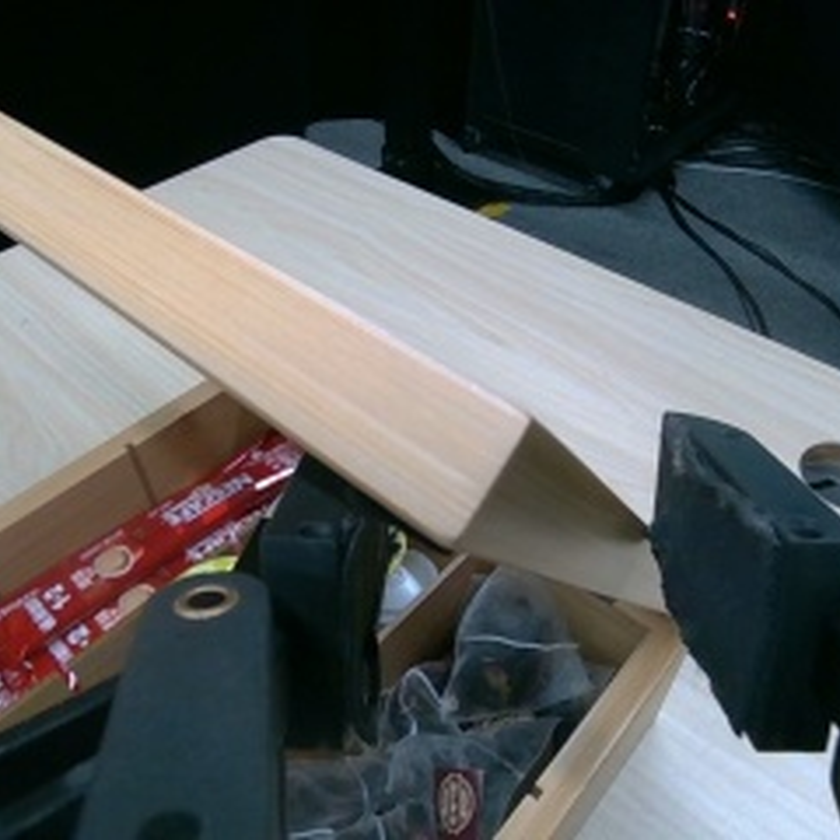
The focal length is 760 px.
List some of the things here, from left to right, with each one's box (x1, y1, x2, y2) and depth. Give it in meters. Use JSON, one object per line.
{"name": "clear plastic packet", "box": [284, 752, 396, 840], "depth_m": 0.233}
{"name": "clear plastic packet", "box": [378, 662, 458, 749], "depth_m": 0.261}
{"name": "clear plastic packet", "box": [388, 718, 556, 836], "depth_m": 0.229}
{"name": "clear plastic packet", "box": [441, 567, 592, 724], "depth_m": 0.255}
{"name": "black computer tower", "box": [466, 0, 746, 186], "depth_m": 1.643}

